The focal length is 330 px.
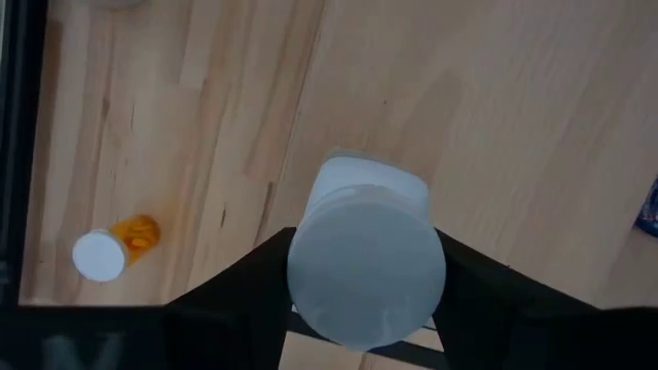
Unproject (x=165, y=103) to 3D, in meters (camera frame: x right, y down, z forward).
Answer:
(-0.161, -0.082, 0.321)

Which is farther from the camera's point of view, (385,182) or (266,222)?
(266,222)

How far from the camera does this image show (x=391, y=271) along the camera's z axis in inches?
3.19

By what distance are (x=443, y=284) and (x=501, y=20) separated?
14.5cm

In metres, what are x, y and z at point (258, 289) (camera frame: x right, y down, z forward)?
(-0.015, 0.020, 0.066)

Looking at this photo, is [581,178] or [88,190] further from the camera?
[88,190]

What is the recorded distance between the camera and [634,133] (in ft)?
0.570

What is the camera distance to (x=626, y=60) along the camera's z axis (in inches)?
6.56

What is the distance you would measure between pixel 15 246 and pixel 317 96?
1.257 feet

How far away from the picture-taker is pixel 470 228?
184 millimetres

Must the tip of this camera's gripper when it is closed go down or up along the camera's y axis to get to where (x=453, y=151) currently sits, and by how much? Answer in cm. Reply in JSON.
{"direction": "up", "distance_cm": 3.8}

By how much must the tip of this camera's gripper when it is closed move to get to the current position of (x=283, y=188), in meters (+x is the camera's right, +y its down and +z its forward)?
(-0.036, -0.019, 0.072)

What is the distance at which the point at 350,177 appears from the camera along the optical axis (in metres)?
0.102

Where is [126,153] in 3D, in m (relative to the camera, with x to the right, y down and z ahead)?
(-0.205, -0.035, 0.332)

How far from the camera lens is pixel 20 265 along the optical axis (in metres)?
0.353

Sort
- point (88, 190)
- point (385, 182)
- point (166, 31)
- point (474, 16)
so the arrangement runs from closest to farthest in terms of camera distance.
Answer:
1. point (385, 182)
2. point (474, 16)
3. point (166, 31)
4. point (88, 190)

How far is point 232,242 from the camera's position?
1.142ft

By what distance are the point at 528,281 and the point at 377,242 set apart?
0.033m

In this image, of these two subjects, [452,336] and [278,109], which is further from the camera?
[278,109]

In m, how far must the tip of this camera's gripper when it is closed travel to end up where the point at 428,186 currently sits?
0.085

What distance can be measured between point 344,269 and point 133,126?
12.84 inches

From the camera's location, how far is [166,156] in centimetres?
33.2

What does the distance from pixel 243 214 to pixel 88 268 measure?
13.8cm

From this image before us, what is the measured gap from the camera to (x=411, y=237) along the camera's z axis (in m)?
0.080

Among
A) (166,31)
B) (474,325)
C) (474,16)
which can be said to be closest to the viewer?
(474,325)

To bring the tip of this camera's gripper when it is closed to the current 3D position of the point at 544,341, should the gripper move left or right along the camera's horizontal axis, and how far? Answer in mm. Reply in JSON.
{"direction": "right", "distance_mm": 24}

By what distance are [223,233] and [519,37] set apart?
0.988 feet
